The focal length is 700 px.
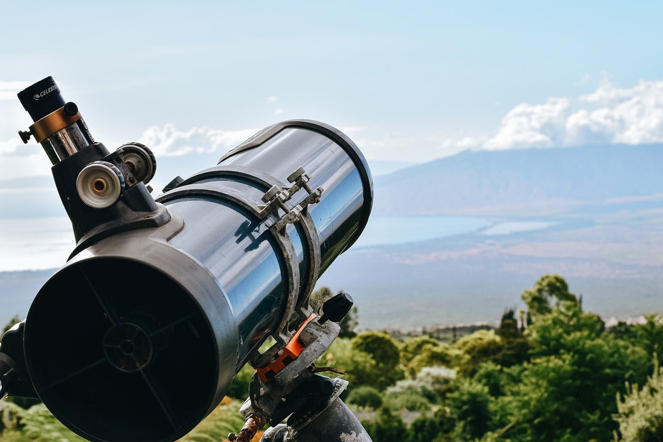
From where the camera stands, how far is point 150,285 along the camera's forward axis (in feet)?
11.5

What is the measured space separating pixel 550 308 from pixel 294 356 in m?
51.0

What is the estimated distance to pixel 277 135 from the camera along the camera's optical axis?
5006mm

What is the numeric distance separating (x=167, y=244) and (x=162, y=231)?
0.18 m

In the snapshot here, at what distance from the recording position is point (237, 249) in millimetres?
3611

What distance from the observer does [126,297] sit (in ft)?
11.5

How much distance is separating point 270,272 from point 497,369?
3539 cm

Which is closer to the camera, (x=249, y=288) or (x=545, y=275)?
(x=249, y=288)

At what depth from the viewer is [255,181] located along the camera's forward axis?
4.22 metres

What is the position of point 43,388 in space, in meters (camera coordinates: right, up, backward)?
(-1.42, -0.83, -3.46)

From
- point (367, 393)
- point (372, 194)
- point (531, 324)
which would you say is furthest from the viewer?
point (531, 324)

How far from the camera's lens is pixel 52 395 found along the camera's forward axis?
3.51 metres

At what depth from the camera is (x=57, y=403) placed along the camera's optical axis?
351cm

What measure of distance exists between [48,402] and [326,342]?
1.63 meters

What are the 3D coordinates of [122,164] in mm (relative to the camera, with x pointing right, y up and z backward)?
(-1061, 287, -3552)

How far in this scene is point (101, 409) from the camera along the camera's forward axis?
367 cm

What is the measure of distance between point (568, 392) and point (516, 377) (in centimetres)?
564

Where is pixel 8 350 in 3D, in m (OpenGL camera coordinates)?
(-1.71, -0.69, -3.71)

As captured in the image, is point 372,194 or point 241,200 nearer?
point 241,200

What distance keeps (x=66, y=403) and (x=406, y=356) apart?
133ft

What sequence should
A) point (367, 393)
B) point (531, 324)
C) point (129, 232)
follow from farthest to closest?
point (531, 324)
point (367, 393)
point (129, 232)

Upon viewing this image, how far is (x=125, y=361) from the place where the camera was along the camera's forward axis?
11.2ft

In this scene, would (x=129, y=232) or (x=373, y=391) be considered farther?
(x=373, y=391)
